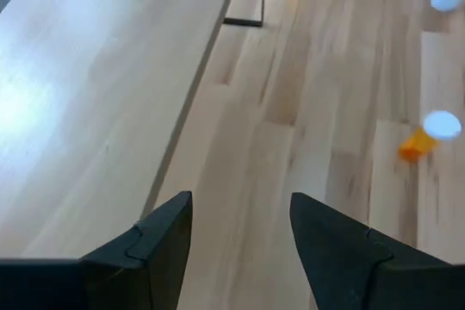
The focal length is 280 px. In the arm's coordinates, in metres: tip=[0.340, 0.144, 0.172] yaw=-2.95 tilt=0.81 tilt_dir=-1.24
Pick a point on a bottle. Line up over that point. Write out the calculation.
Bottle: pixel (440, 129)
Spot straight below the gripper: (258, 258)
Offset right in the image: about 0.164 m
Offset up in the image: about 0.098 m
Image right, in the arm's axes = (cos(yaw), sin(yaw)) = (cos(-2.95), sin(-2.95)) = (-0.982, -0.190)
Image up, in the arm's axes = (-sin(yaw), cos(yaw)) = (0.190, -0.982)
Move = offset right * image right + offset up * image up = 0.164 * (-0.982, -0.190) + 0.098 * (0.190, -0.982) = (-0.142, -0.127) m
Goal = tip + move = (0.340, 0.144) + (-0.142, -0.127) = (0.198, 0.017) m
Distance to move = sqrt((-0.142)^2 + (-0.127)^2) = 0.191 m
Lined up before the move (within 0.02 m)? 0.191 >= 0.02, so no
